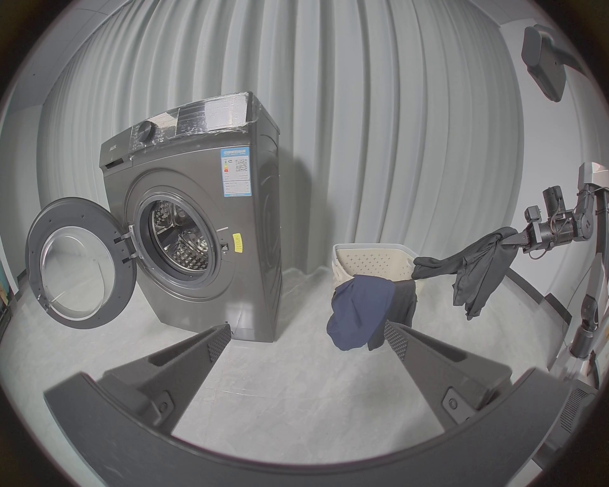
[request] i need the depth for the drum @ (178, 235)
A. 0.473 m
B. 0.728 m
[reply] B. 0.728 m
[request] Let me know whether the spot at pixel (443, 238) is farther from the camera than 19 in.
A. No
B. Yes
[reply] B. Yes
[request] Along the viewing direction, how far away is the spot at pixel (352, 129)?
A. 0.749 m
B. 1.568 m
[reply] A. 0.749 m
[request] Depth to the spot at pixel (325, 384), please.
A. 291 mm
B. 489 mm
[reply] B. 489 mm
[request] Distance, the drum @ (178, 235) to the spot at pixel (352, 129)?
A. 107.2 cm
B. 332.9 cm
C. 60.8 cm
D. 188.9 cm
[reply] A. 107.2 cm
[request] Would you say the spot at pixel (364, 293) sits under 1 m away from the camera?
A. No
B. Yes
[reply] B. Yes
